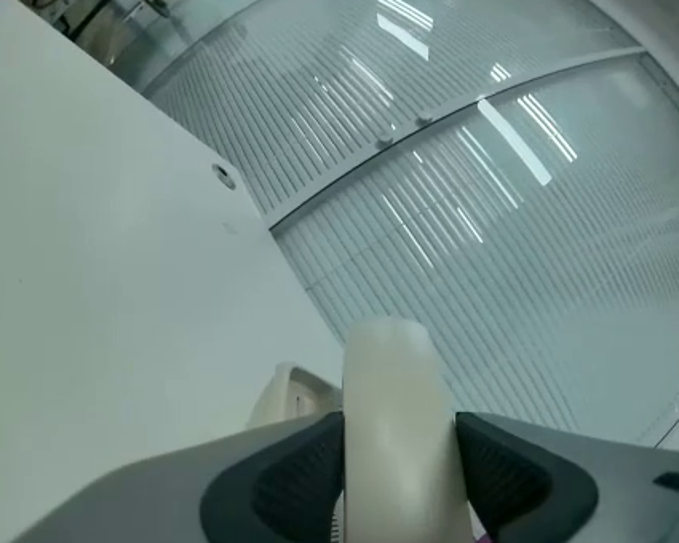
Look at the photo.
Say the depth of the surface at <227, 182>. Report lengths in cm. No need to be exact. Answer in a sentence.
The estimated depth of the surface at <227, 182> from the camera is 51 centimeters.
Say the depth of the surface at <595, 325>. Report lengths in cm. No need to be exact. Answer in a sentence.
The estimated depth of the surface at <595, 325> from the camera is 34 centimeters.
Say the depth of the surface at <531, 224>. Report lengths in cm. No need to be exact. Answer in a sentence.
The estimated depth of the surface at <531, 224> from the camera is 42 centimeters.
Say the depth of the surface at <334, 273>. Report lengths in cm. No need to be exact. Answer in a sentence.
The estimated depth of the surface at <334, 273> from the camera is 54 centimeters.
Say the depth of the surface at <464, 283>. Report lengths in cm. No need to be exact. Answer in a sentence.
The estimated depth of the surface at <464, 283> from the camera is 45 centimeters.
Say the depth of the surface at <561, 278>. Report lengths in cm. No need to be exact. Answer in a sentence.
The estimated depth of the surface at <561, 278> from the camera is 38 centimeters.
Report the depth value at the surface at <475, 404>. Report lengths in cm. No need to be exact. Answer in a sentence.
The distance from the camera to the surface at <475, 404> is 41 centimeters.
